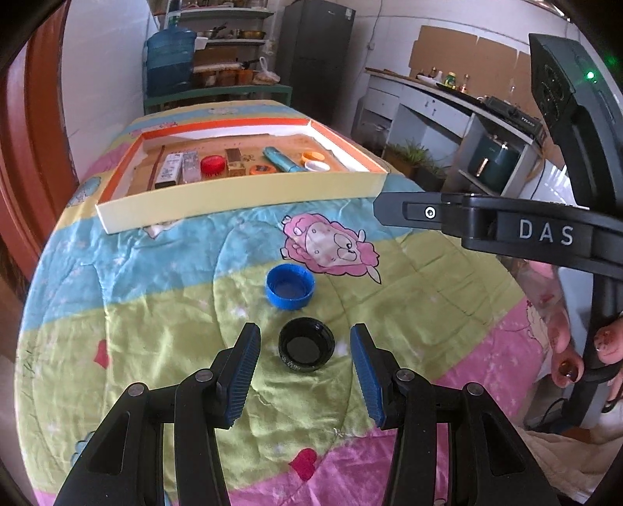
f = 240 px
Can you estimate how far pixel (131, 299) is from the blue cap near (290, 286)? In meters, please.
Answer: 0.112
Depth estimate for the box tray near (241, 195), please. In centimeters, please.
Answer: 20.0
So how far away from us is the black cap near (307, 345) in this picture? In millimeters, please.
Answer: 128
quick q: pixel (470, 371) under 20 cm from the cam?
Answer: yes
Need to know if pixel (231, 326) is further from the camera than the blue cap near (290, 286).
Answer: no
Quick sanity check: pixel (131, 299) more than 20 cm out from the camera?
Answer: no
